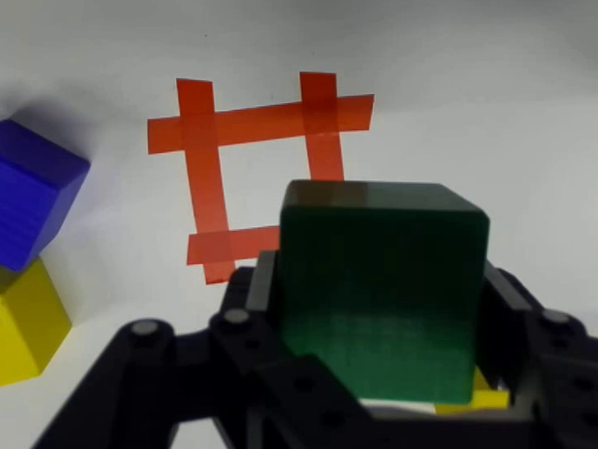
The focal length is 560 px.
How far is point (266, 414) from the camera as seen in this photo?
0.309ft

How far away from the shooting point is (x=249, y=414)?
103 mm

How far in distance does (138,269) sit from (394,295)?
20.9cm

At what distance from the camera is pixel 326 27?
280 mm

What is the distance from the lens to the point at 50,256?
0.313m

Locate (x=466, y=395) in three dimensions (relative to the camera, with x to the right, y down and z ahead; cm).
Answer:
(4.3, 4.5, 15.1)

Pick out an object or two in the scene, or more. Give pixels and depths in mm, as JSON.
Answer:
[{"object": "green block", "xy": [388, 305], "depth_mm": 146}, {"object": "marked zone", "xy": [259, 122], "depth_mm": 294}, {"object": "blue block", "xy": [2, 195], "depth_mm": 249}]

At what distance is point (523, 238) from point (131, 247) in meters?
0.220

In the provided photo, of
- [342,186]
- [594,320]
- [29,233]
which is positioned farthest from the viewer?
[594,320]

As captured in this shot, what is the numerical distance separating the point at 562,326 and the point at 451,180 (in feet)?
0.630

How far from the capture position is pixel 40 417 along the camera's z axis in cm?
34.9

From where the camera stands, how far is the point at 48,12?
270mm

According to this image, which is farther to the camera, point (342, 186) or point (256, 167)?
point (256, 167)

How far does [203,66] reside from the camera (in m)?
0.283

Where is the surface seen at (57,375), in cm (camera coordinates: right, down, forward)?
(-15.0, 9.3, 33.9)

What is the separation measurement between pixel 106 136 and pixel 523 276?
9.67 inches

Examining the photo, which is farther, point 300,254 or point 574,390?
point 300,254

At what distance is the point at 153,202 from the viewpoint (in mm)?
305
